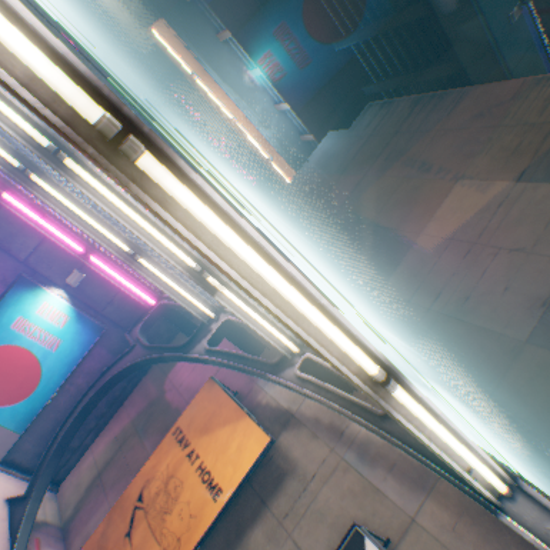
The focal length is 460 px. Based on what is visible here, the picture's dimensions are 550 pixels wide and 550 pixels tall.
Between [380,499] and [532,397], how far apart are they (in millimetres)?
2583

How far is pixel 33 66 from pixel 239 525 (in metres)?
8.35

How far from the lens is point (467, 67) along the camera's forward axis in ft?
38.9

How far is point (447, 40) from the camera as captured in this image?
11345 mm

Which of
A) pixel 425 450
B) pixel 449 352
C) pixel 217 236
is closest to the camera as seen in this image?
pixel 217 236

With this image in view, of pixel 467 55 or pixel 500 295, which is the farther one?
pixel 467 55

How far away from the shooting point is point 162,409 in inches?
470

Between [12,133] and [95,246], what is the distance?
7389 mm

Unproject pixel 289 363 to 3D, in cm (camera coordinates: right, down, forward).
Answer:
(22, 146, 759)

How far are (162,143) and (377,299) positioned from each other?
7807 mm

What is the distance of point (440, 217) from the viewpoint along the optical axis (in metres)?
9.59

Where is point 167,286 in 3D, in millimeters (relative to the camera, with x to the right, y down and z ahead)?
(-2183, 229, 9130)

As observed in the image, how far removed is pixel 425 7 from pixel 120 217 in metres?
9.47

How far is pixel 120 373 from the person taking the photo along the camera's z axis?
1128 cm

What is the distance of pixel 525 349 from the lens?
688 centimetres

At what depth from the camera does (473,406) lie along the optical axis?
6853 mm

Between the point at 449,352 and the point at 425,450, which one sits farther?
the point at 449,352

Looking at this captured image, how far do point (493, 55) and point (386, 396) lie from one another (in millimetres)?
12154

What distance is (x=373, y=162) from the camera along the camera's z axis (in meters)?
12.5

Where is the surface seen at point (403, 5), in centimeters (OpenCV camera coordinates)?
(318, -675, 1153)

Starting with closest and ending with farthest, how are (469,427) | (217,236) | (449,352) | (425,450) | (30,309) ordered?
(217,236) < (425,450) < (469,427) < (449,352) < (30,309)

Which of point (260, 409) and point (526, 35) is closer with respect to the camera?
point (260, 409)

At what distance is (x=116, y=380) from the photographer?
11.4 meters
